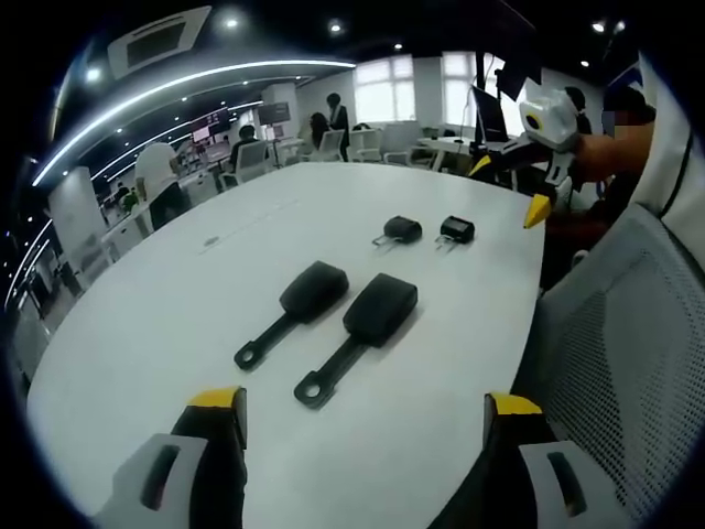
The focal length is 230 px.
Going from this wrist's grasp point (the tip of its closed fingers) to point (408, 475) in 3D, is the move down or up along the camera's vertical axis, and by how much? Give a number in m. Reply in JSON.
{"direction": "down", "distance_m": 0.086}

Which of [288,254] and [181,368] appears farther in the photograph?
[288,254]

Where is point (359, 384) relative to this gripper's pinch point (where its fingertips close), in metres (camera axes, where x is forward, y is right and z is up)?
(0.079, -0.007, -0.033)

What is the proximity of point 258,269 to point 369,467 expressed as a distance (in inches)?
12.39

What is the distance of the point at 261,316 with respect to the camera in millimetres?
267

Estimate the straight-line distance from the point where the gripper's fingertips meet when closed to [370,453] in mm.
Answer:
80

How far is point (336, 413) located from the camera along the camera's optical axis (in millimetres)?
174

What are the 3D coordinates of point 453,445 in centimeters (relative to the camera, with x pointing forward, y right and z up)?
(14.1, 7.1, -13.0)

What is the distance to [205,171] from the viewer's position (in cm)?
210.8

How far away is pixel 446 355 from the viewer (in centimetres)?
20.9

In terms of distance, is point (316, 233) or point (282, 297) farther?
point (316, 233)

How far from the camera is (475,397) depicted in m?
0.171

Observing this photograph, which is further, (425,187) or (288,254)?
(425,187)

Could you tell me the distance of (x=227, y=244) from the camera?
0.433m

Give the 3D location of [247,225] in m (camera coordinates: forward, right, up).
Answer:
(0.495, -0.274, 0.133)

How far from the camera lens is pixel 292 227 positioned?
17.70 inches

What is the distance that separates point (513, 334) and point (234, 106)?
20.363 ft

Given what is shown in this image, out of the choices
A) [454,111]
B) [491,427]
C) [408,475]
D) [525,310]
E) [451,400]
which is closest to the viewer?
[491,427]

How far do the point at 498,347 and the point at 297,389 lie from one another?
0.200 meters

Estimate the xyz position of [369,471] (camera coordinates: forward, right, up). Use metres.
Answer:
(0.134, 0.005, -0.143)

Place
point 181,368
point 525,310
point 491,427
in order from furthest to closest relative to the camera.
point 525,310
point 181,368
point 491,427

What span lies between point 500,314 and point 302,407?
23.4 centimetres

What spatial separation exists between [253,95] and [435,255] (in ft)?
20.535

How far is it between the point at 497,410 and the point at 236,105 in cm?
624.5

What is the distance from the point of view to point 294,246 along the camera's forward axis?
390 millimetres

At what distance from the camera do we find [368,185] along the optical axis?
62.6cm

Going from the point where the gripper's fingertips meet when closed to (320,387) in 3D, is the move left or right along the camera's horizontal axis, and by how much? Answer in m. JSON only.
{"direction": "left", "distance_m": 0.041}
